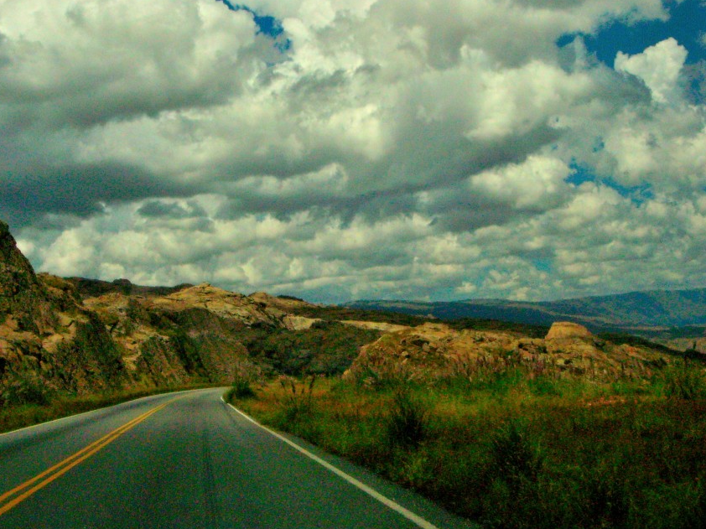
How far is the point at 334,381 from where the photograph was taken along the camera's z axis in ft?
94.2

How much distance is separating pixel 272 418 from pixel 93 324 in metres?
38.6

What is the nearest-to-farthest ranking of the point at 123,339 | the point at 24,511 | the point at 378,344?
1. the point at 24,511
2. the point at 378,344
3. the point at 123,339

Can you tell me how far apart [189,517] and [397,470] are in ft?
13.2

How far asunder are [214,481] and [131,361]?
6095 centimetres

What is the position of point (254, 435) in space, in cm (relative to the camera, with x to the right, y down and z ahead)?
(-283, 491, 1828)

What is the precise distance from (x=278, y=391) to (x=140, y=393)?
1543 cm

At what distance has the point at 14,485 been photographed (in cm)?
987

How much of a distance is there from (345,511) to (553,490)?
2.53 meters

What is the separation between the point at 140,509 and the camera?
26.9ft

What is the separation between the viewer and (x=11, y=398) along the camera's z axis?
28.1 m

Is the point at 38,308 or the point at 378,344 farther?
the point at 38,308

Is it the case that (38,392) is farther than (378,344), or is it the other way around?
(378,344)

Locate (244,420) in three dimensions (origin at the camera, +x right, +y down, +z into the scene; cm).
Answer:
(-418, 600, 2449)

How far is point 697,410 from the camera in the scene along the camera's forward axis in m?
11.6

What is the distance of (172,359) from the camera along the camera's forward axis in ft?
259

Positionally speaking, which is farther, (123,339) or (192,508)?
(123,339)

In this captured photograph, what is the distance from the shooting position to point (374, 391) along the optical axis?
2422cm

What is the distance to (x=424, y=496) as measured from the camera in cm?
921

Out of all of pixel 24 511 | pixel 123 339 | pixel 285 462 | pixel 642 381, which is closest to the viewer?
pixel 24 511

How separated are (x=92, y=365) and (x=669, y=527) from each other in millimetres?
50662

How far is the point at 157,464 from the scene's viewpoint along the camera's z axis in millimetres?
12299

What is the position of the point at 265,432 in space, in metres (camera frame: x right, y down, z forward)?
(-2.69, 5.14, 19.53)
